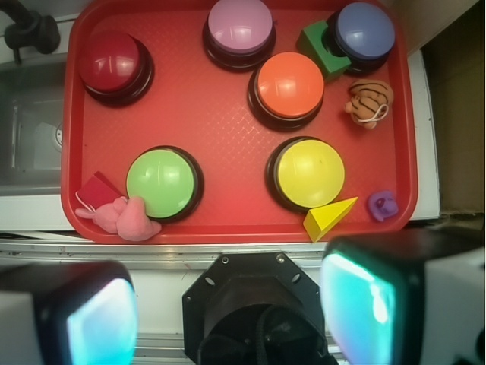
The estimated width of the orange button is 3in.
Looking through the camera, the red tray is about 12in away.
